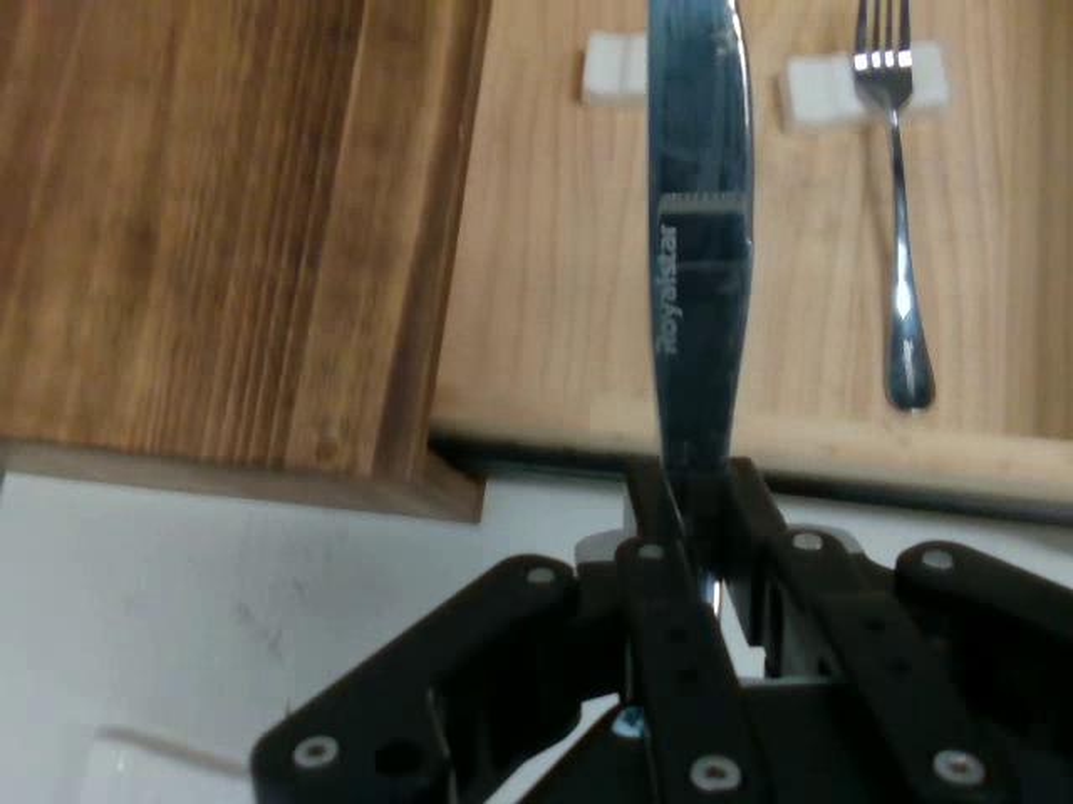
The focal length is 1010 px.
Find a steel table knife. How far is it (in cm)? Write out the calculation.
Pixel: (696, 268)
Endpoints: (649, 257), (751, 257)
Span in the image = 751 − 649 = 102 px
Real span ≈ 1.7 cm
Depth = focal length × real span ÷ span in the image = 1010 × 1.7 ÷ 102 = 16.8 cm
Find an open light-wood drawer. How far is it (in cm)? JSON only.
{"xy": [539, 335], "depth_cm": 49.1}
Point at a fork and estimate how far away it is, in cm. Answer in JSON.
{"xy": [899, 201], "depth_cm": 48.0}
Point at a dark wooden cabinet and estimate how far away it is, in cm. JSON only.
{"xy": [217, 235], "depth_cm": 40.2}
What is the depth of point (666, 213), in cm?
17.1
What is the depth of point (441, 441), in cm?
40.9
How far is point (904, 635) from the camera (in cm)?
11.6
